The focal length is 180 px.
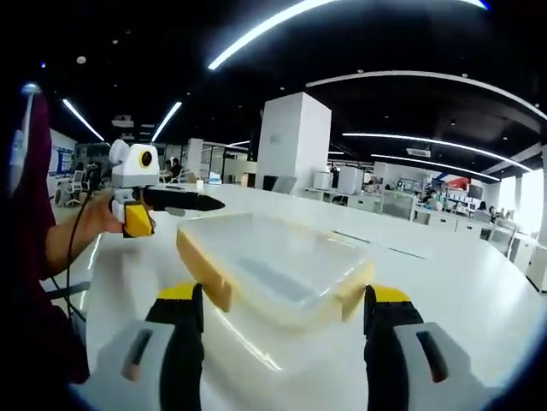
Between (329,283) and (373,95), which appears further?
(373,95)

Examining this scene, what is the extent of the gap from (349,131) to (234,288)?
5589 millimetres

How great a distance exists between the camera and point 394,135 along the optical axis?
13.526ft

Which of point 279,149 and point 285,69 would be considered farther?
point 279,149

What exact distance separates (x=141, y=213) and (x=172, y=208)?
0.387ft

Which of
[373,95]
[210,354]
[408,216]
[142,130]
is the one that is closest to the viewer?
[210,354]

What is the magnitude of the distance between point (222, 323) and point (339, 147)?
5931 mm

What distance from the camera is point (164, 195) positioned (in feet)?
0.801

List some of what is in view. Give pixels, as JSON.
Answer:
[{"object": "dark red sleeve", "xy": [30, 282]}]

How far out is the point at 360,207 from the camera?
237.7 cm

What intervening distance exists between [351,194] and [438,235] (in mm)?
2005

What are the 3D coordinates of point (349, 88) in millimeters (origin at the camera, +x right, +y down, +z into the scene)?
(1255, -2282, 2735)

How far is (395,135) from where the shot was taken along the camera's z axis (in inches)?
161.04

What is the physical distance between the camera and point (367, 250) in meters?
0.405

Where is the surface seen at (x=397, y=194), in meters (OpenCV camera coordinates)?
(1.364, -0.166, 1.883)

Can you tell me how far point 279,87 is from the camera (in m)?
3.105

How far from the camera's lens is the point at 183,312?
6.7cm

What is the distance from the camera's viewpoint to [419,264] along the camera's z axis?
1.063 ft
